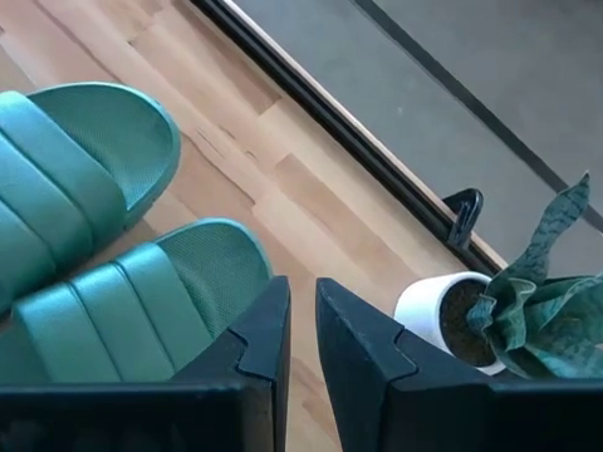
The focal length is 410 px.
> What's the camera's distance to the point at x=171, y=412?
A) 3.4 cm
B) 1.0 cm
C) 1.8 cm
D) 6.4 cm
A
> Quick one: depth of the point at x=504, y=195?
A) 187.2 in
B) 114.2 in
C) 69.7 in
C
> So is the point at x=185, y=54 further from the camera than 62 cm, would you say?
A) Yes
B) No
B
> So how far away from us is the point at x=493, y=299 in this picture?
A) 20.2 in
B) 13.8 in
B
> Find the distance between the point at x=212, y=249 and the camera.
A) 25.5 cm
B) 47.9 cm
A
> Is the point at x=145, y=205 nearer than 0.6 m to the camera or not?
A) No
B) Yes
B
